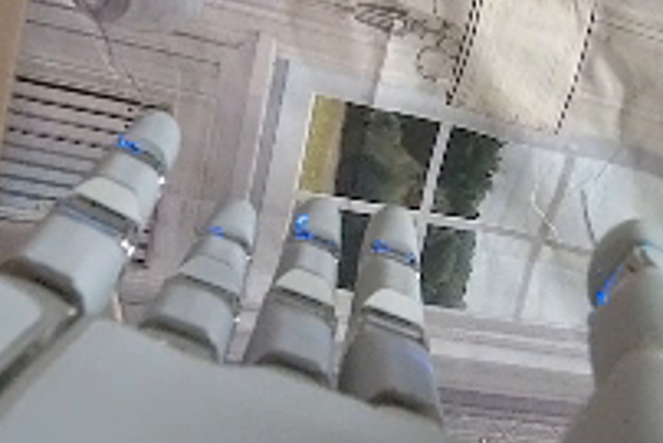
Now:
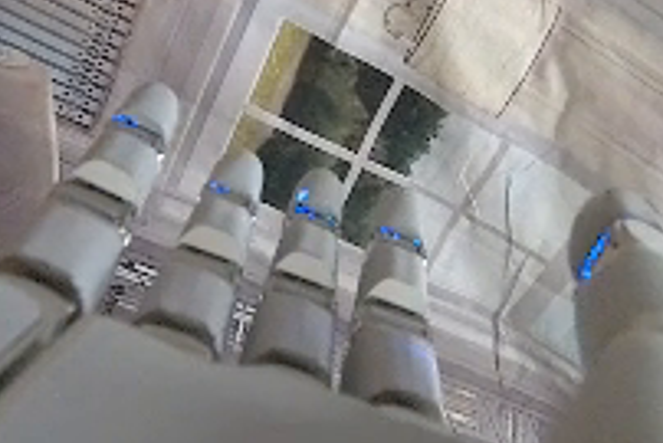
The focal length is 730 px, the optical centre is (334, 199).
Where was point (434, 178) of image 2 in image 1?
[505, 214]
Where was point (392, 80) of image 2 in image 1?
[438, 125]
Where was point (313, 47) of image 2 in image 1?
[351, 115]
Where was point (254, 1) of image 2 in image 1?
[281, 86]
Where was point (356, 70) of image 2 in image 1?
[399, 125]
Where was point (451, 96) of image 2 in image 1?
[504, 125]
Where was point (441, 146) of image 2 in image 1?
[504, 178]
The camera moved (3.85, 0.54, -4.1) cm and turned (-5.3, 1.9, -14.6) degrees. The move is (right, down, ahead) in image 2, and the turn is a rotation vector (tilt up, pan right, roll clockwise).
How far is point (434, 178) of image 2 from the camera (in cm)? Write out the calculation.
Match in image 1: (505, 214)
Lens distortion: small
Without the rotation = (505, 214) rotated by (5.3, -1.9, 14.6) degrees = (479, 187)
Shift in x = 479 − 434 = 45 px
Pixels from centre = 479 − 334 = 145 px
Depth = (focal length × move right − pixels from centre × move ahead) ÷ shift = (730 × 3.85 − 145 × (-4.1)) ÷ 45 = (2810.5 − (-594.5)) ÷ 45 = 3405 ÷ 45 = 75.7 cm
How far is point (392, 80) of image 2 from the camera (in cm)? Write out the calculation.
Match in image 1: (438, 125)
Lens distortion: small, but non-square pixels can throw off triangulation
Depth ≈ 70.8 cm
